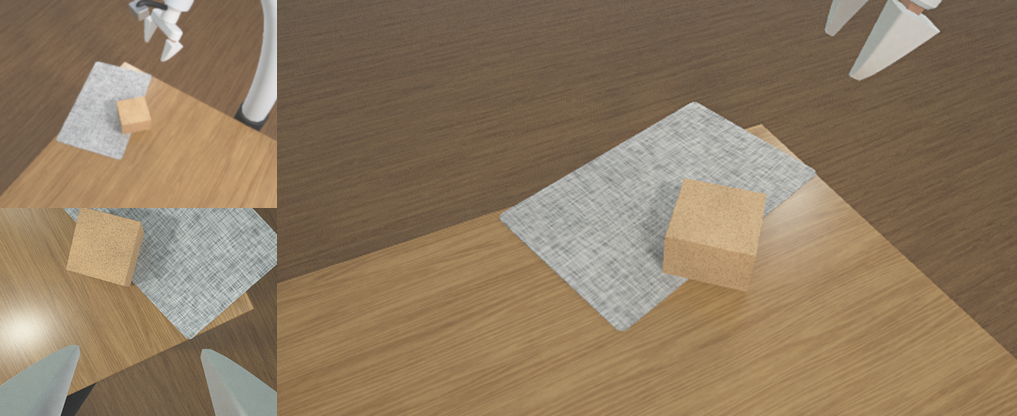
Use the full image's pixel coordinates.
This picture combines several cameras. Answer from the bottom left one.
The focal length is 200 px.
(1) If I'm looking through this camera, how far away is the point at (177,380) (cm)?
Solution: Around 111.0 cm.
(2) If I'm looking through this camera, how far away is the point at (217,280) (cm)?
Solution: Around 30.5 cm.
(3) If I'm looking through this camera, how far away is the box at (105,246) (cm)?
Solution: Around 26.1 cm.
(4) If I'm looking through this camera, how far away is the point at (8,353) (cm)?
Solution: Around 35.6 cm.
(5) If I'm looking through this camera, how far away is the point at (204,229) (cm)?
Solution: Around 29.9 cm.
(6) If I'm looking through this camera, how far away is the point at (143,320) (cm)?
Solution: Around 32.6 cm.
